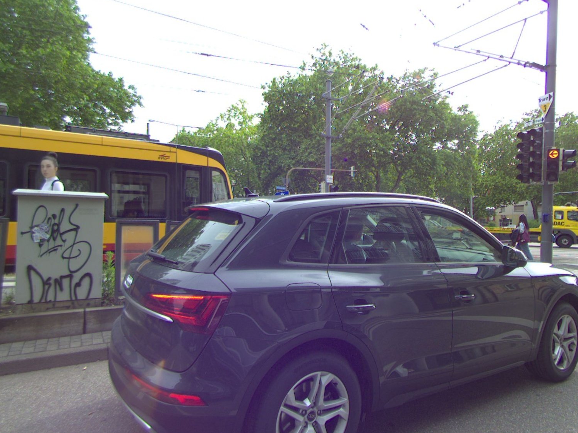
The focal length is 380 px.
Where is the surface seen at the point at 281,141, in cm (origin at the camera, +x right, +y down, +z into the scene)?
(-87, -875, 4623)

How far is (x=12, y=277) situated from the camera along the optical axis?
3.89 metres

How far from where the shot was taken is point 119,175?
12.0 m

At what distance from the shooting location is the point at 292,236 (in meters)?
2.30

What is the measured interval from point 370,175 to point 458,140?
43.0 feet

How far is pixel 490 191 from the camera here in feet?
243

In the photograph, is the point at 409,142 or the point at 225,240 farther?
the point at 409,142

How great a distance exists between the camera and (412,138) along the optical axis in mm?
37132

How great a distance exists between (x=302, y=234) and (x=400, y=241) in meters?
0.87

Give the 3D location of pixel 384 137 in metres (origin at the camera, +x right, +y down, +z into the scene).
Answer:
(9.00, -7.21, 35.75)

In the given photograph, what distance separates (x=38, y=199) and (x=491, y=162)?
272 feet

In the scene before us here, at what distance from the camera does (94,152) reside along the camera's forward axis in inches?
375

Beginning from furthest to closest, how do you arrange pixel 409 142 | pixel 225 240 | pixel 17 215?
1. pixel 409 142
2. pixel 17 215
3. pixel 225 240

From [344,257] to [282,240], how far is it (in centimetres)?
149

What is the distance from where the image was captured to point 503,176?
2818 inches

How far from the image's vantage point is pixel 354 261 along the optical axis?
3.58 meters

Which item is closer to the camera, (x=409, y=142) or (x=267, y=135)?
(x=409, y=142)

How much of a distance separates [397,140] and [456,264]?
35609 mm

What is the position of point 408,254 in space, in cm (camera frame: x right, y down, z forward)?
(83, 25, 263)

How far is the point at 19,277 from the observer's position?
13.0 feet

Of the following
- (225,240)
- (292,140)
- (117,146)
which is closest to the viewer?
(225,240)

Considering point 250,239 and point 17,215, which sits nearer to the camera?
point 250,239

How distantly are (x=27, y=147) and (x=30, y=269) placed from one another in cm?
621
